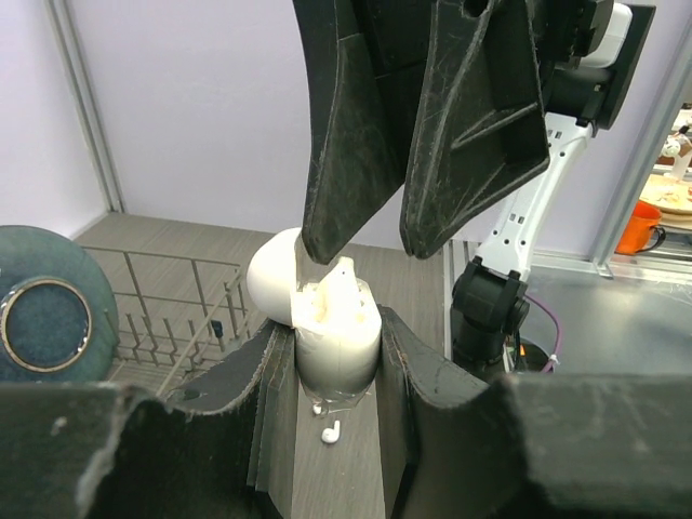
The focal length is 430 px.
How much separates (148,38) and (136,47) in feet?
0.100

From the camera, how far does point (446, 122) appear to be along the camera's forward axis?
0.127 m

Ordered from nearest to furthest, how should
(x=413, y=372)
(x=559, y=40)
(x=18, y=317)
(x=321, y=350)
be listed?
(x=413, y=372) < (x=321, y=350) < (x=559, y=40) < (x=18, y=317)

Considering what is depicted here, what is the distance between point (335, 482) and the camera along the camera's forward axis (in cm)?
44.0

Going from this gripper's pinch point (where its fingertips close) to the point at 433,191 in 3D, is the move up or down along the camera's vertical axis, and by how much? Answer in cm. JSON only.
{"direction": "up", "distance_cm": 3.9}

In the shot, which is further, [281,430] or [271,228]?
[271,228]

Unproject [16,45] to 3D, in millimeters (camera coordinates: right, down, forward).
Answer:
(-532, -348, 678)

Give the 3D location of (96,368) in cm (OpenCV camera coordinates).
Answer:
(-28.0, 11.9, 47.0)

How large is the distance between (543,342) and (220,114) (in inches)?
26.85

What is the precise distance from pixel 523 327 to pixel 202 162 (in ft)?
2.195

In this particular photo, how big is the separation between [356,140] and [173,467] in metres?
0.145

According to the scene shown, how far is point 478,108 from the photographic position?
0.147m

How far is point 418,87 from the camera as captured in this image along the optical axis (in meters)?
0.176

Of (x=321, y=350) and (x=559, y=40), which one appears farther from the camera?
(x=559, y=40)

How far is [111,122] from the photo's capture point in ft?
2.762

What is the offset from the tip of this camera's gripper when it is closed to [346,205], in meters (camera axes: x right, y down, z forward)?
(0.003, -0.040, 0.014)

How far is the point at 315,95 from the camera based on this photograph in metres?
0.165

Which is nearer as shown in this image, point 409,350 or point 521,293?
point 409,350

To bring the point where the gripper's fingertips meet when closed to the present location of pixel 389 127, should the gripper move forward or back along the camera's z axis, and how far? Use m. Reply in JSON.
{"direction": "forward", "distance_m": 0.041}

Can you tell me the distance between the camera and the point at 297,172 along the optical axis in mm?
825

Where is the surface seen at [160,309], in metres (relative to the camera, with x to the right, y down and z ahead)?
(-0.286, 0.074, 0.648)

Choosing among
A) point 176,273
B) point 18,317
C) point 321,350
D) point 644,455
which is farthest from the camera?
point 176,273

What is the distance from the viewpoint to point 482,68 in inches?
5.82

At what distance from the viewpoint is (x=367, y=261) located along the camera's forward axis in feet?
2.583

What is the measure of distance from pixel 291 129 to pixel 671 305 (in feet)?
2.399

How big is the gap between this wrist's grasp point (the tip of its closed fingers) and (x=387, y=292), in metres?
0.568

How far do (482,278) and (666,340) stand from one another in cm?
36.5
